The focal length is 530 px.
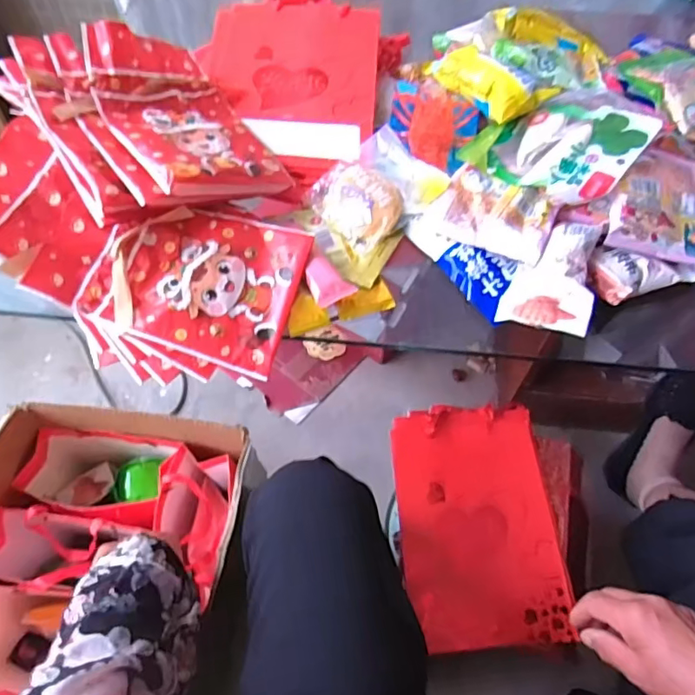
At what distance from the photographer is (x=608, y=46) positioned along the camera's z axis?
3.053 feet

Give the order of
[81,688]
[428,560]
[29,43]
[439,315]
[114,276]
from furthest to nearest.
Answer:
[439,315]
[428,560]
[29,43]
[114,276]
[81,688]

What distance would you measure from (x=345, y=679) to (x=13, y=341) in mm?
969

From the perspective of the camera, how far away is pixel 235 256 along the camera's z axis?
19.49 inches

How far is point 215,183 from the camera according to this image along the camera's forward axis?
19.10 inches

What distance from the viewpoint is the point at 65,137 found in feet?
1.59

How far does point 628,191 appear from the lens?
498 mm

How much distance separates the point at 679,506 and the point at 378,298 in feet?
1.27

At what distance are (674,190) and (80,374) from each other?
96.7 centimetres

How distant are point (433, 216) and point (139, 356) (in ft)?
1.03

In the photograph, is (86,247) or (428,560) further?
(428,560)

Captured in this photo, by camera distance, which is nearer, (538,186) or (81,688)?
(81,688)

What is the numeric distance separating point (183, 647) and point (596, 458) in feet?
2.44

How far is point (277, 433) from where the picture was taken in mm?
957

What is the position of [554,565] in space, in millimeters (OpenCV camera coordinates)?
(248, 260, 628)

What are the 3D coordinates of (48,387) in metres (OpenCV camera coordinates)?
(-0.558, 0.075, 0.981)

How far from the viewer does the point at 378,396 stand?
964 millimetres

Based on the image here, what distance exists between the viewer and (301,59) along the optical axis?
0.65 metres

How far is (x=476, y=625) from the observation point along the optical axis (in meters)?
0.60

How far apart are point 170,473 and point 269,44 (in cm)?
54.2

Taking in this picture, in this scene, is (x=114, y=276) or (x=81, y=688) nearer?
(x=81, y=688)

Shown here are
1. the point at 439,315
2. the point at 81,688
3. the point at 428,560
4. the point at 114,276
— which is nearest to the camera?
the point at 81,688

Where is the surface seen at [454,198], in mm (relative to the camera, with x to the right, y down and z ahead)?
(108, -151, 531)
